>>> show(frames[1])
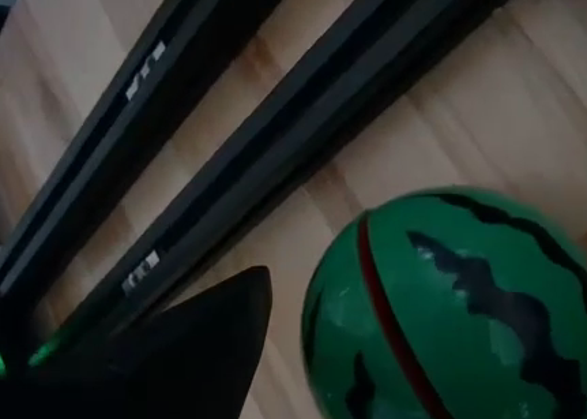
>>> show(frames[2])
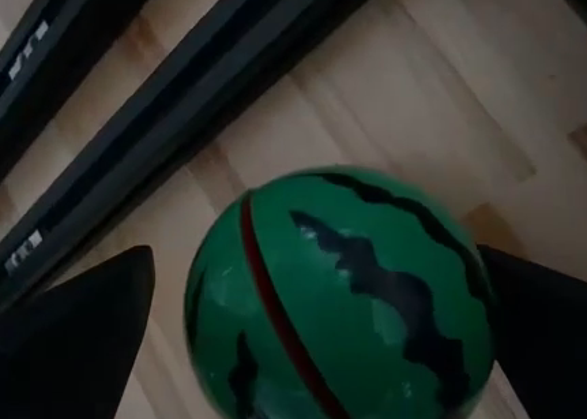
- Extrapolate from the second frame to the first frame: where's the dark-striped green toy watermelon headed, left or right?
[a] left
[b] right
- [b]
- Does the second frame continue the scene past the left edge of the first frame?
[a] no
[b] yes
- [a]
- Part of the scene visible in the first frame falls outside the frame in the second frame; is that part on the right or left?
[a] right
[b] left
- [b]
